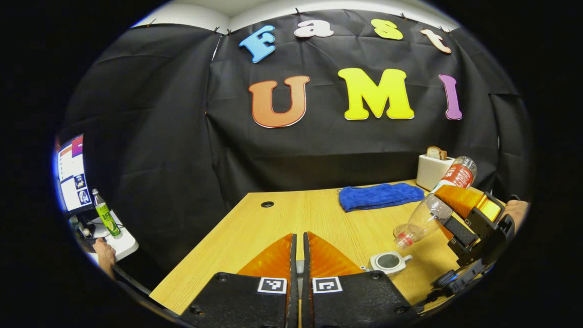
Out of the surface at (193, 177) and the surface at (368, 206), closest to the camera is the surface at (368, 206).
Ranking the blue cloth at (381, 196) and the surface at (258, 104) by depth, the farther comes out as the surface at (258, 104).
The distance from the camera to the white toaster at (432, 169) is 18.6 in.
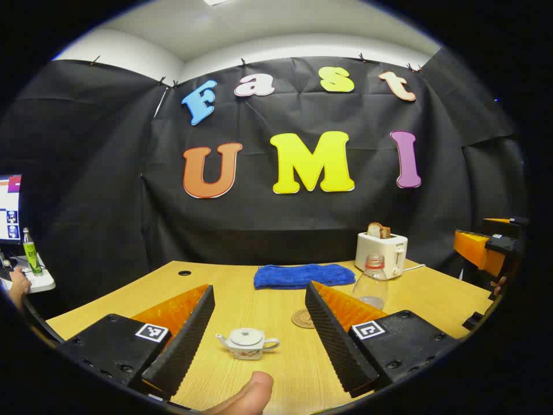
Out of the lidded teapot at (247, 343) and the coaster at (303, 319), closest to the camera is the lidded teapot.
Ranking the surface at (311, 135) and the tabletop at (263, 305) by depth, the farther comes out as the surface at (311, 135).
The distance from the camera to the surface at (137, 102) is 27.9 in.
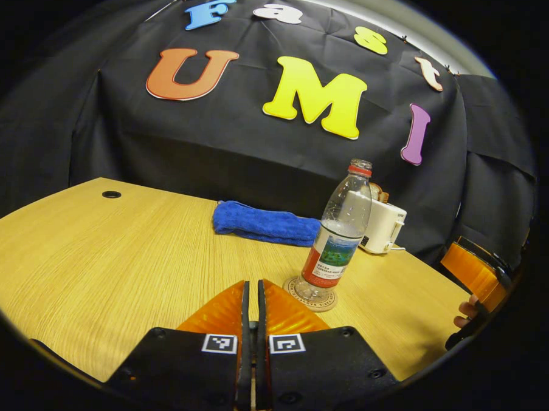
Out of the round coaster at (323, 305) and the surface at (301, 193), closest to the camera is the round coaster at (323, 305).
Ranking the folded blue towel at (264, 224) and the surface at (202, 146) by depth, the farther comes out as the surface at (202, 146).
The distance from the camera to the wooden table at (100, 255) is 7.1 in.
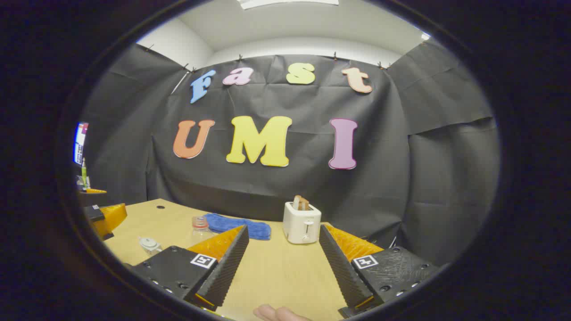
Out of the toaster at (302, 223) and the surface at (226, 128), closest to the camera is the toaster at (302, 223).
Ranking the surface at (188, 104) and the surface at (398, 150) by depth, the farther comes out as the surface at (188, 104).
The distance from the camera to the surface at (287, 227) is 22.6 in.
